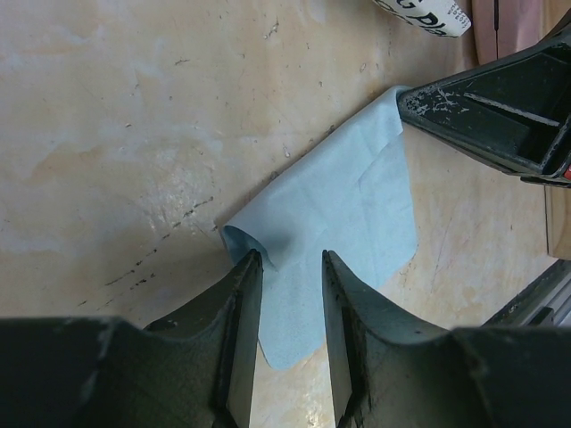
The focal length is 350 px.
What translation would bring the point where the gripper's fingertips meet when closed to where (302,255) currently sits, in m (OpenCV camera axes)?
(0.005, 0.001, 0.019)

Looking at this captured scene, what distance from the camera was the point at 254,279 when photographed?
0.12 metres

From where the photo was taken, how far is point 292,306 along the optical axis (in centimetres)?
17.1

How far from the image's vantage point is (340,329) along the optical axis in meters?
0.09

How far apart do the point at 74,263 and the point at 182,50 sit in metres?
0.08

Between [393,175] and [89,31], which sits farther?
[393,175]

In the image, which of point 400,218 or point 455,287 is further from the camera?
point 455,287

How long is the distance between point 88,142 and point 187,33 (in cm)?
5.3

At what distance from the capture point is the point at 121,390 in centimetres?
3.5

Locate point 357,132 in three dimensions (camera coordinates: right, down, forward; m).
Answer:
(0.035, -0.042, 0.179)

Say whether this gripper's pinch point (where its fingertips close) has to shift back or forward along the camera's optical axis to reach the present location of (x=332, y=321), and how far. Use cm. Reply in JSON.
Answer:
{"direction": "back", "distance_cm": 4.5}

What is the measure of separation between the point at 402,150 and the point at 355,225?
62 mm

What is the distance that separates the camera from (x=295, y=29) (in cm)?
15.6

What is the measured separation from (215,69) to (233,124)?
0.071ft

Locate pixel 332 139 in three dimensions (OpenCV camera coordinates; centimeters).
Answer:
(2.1, -3.7, 17.2)

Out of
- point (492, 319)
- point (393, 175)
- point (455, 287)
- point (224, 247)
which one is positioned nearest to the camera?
point (224, 247)

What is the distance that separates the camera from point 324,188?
170 mm

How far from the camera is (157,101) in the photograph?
0.12 meters

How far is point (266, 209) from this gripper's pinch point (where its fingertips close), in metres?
0.02

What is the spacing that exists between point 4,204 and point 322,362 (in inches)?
6.31

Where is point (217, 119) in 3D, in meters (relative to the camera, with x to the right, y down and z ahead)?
(-0.028, -0.037, 0.136)

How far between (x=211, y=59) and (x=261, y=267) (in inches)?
3.35

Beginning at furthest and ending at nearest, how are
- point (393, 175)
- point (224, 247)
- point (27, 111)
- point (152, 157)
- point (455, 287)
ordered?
point (455, 287) > point (393, 175) > point (224, 247) > point (152, 157) > point (27, 111)

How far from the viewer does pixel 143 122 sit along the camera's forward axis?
0.12 metres

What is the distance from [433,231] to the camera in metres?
0.26

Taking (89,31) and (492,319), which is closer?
(89,31)

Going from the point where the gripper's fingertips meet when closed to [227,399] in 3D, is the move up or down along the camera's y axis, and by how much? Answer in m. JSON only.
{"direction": "down", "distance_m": 0.019}
